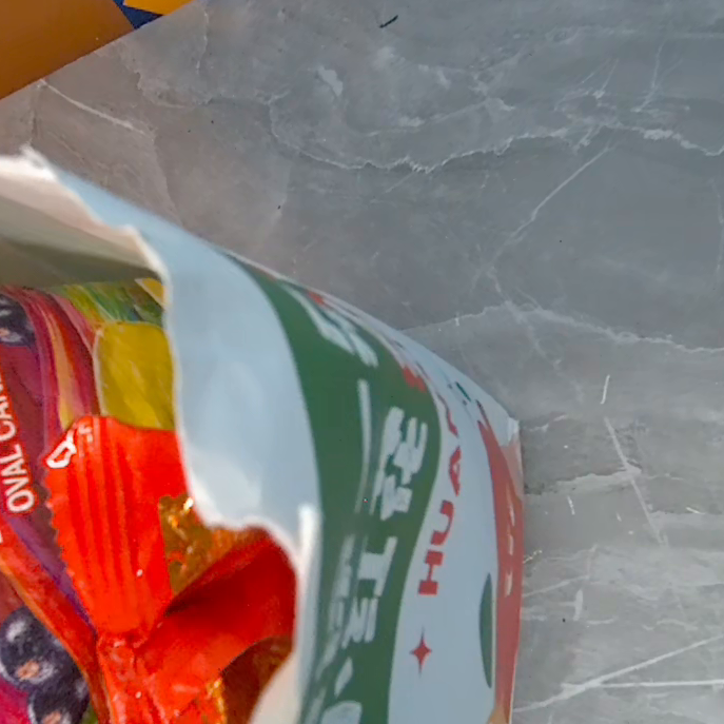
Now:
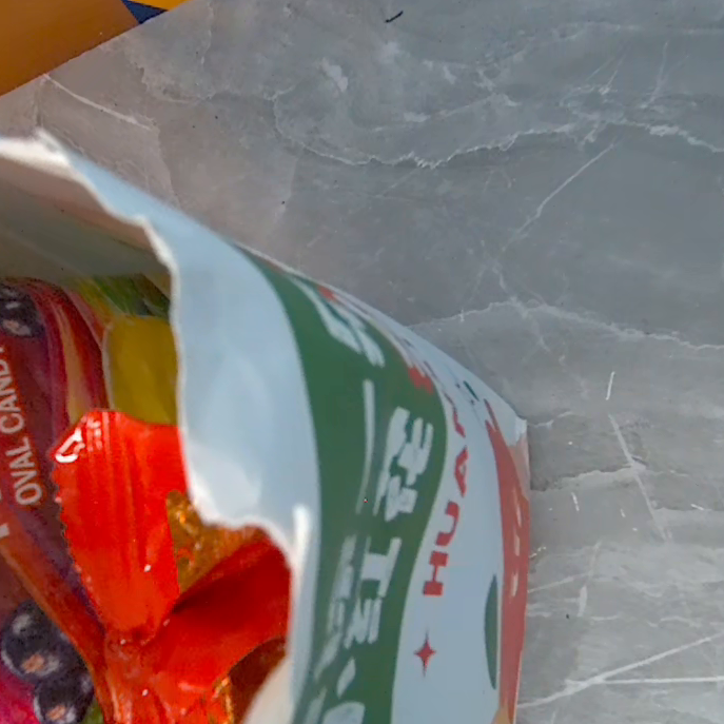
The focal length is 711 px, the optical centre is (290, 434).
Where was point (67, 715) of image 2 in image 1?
[63, 721]
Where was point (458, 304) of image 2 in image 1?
[454, 308]
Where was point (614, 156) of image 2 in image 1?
[609, 160]
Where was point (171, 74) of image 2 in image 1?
[166, 79]
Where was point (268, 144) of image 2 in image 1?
[263, 149]
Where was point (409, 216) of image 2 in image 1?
[404, 220]
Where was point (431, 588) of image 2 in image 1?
[426, 587]
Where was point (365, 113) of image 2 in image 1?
[360, 117]
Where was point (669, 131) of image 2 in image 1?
[663, 134]
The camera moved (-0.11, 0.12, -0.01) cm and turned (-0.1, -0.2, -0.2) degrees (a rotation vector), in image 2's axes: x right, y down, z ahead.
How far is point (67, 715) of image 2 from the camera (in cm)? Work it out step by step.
Match in image 1: (63, 721)
Lens distortion: small, but non-square pixels can throw off triangulation
Depth by eye ≈ 13.1 cm
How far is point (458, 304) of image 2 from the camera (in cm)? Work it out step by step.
Match in image 1: (454, 308)
Lens distortion: small, but non-square pixels can throw off triangulation
Depth by eye ≈ 33.3 cm
